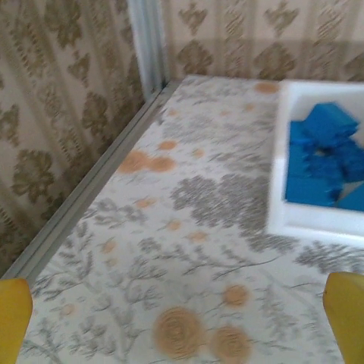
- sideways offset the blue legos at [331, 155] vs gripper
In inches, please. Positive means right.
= +7.0
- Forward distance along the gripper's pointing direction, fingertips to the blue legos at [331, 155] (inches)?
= 9.4
